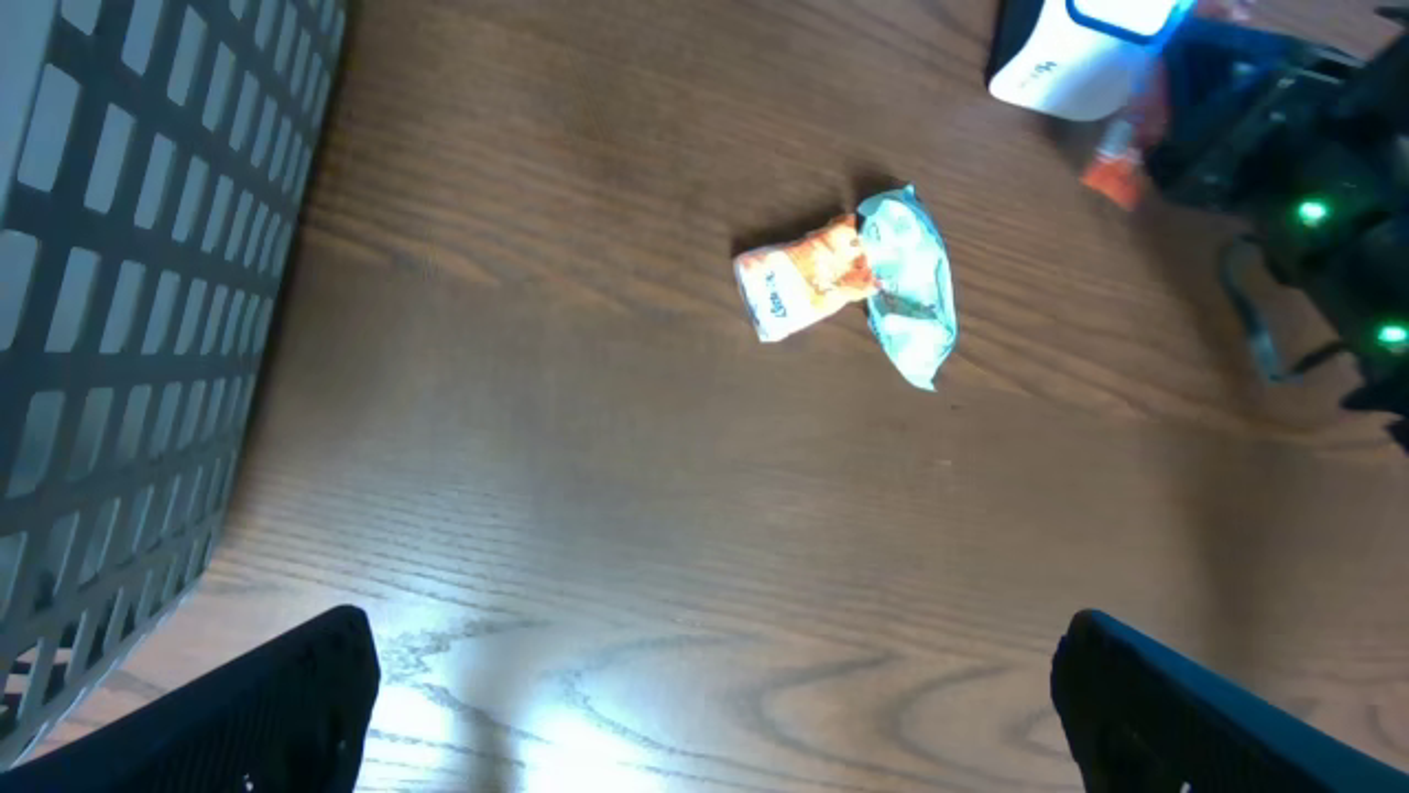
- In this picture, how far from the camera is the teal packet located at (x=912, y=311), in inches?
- Around 16 inches.
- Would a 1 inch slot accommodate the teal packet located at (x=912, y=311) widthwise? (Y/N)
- N.
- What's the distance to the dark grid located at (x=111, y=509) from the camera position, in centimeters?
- Around 22 centimeters.
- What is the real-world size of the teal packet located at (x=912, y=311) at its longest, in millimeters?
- Around 118 millimeters.
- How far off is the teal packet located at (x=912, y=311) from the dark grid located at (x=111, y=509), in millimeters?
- Around 370 millimeters.
